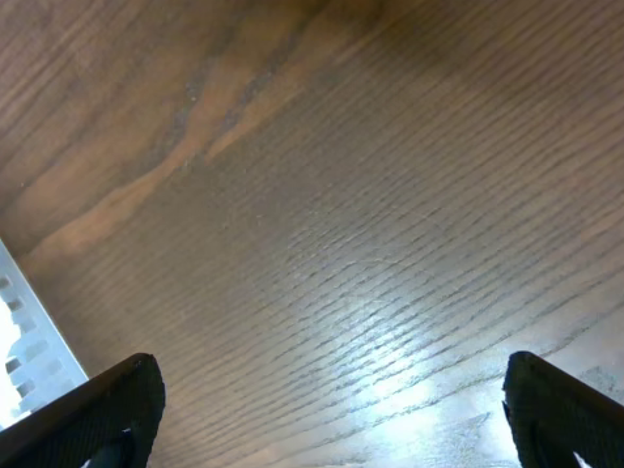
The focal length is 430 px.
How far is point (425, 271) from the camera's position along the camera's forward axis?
0.645ft

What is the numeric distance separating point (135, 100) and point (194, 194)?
0.172 ft

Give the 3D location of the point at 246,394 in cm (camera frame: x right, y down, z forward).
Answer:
(-3.6, 8.8, 23.5)

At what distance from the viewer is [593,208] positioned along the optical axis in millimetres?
174

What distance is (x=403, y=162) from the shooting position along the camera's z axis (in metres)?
0.186

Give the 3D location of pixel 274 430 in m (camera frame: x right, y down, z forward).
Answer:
(-0.021, 0.110, 0.238)

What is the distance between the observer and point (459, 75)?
0.173 m

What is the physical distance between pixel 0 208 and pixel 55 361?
0.090m

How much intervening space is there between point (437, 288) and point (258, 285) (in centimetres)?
8.8

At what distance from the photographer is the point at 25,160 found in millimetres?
226

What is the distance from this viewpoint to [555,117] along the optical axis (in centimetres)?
16.9

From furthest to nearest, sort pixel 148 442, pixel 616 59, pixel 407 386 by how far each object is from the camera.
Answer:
pixel 407 386 > pixel 616 59 > pixel 148 442

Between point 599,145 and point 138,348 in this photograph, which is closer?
point 599,145

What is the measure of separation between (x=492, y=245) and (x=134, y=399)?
0.517 ft

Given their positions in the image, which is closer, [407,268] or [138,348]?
[407,268]

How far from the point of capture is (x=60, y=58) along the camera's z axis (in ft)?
0.683

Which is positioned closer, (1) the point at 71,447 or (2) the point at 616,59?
(1) the point at 71,447

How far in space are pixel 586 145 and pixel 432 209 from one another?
6.7 cm

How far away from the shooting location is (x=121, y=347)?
0.245 m

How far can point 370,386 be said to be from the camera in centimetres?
21.8

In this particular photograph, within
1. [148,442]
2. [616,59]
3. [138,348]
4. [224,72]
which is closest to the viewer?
[148,442]

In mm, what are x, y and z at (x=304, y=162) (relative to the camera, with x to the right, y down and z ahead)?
(-3, -33, 196)

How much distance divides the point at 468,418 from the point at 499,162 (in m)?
0.128
